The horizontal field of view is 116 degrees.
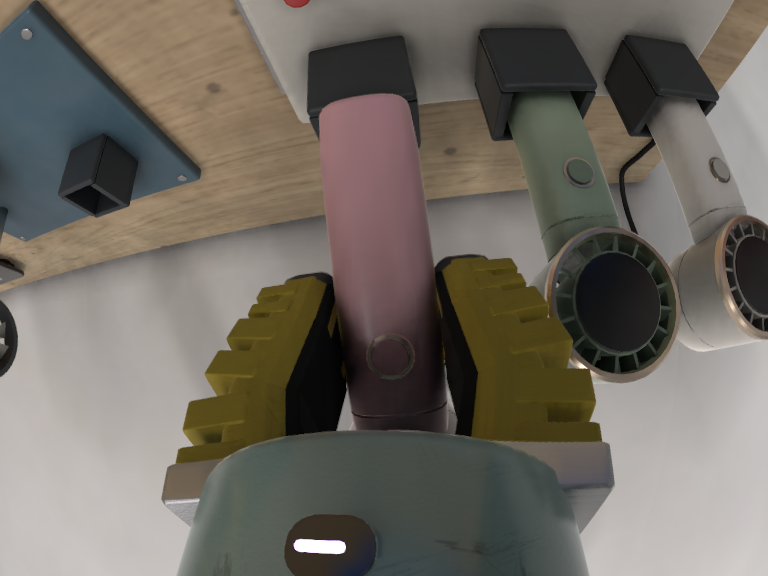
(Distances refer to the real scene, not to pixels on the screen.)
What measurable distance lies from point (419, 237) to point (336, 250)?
0.024 meters

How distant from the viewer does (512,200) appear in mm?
382

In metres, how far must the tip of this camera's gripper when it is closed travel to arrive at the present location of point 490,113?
0.110

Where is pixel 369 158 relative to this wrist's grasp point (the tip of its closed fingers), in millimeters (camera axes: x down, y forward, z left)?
(-48, -15, 6)

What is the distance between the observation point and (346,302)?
0.107 metres

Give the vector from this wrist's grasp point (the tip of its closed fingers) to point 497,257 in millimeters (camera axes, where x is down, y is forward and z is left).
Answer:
(-42, 251, -112)

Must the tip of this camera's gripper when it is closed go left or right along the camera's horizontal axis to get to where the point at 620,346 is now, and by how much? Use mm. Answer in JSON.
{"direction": "right", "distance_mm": 73}

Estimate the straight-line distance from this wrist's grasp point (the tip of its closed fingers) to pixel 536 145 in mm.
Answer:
89

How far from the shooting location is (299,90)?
0.170 metres

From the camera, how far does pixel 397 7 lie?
0.417 ft

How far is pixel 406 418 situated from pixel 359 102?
0.094 metres

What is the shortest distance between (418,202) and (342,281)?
0.031m

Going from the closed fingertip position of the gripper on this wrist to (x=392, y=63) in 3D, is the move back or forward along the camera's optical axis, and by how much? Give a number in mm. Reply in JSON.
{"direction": "forward", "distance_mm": 19}

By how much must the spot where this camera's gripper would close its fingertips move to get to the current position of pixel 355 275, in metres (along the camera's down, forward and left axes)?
(-0.015, -0.013, 0.010)

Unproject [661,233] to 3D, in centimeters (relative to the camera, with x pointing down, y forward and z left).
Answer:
(-6.3, 35.1, -31.9)

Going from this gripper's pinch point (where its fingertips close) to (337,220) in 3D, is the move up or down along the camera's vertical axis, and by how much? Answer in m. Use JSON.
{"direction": "up", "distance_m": 0.031}

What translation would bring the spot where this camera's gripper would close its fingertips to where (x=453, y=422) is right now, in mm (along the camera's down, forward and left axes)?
(34, 5, -22)

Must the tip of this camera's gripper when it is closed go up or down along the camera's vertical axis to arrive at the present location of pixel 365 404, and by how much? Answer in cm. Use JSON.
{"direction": "down", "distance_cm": 2.2}

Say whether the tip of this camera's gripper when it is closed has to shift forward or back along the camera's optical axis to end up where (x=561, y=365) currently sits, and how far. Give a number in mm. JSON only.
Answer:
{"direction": "back", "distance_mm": 39}

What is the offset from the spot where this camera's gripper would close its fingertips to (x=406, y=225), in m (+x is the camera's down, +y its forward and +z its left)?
(-0.029, -0.014, -0.004)
